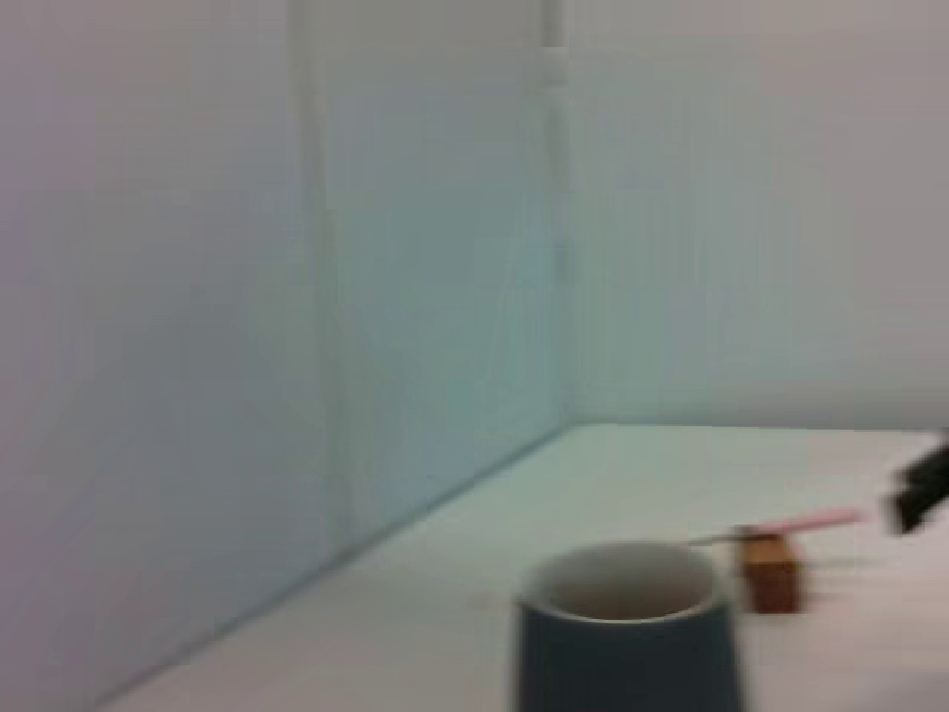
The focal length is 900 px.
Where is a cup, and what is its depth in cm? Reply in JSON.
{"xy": [625, 631], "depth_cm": 31.1}
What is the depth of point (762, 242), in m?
0.869
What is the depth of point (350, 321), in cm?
63.5
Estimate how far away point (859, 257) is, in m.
0.838
